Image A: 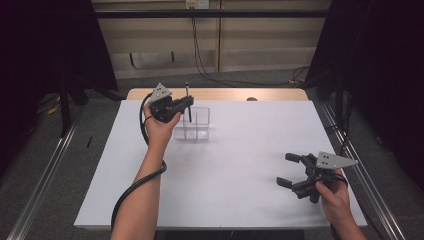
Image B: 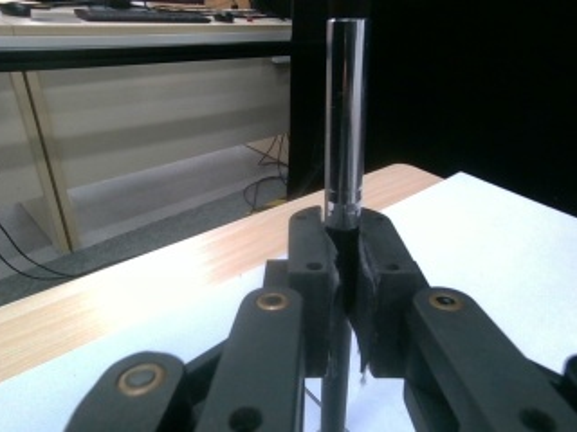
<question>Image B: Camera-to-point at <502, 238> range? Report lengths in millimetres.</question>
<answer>431mm</answer>
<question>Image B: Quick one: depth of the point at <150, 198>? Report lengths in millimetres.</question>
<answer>1760mm</answer>
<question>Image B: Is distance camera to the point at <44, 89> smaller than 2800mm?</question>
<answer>yes</answer>
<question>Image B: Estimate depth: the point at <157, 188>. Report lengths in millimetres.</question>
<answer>1837mm</answer>
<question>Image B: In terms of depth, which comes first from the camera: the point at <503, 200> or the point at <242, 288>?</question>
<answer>the point at <242, 288></answer>
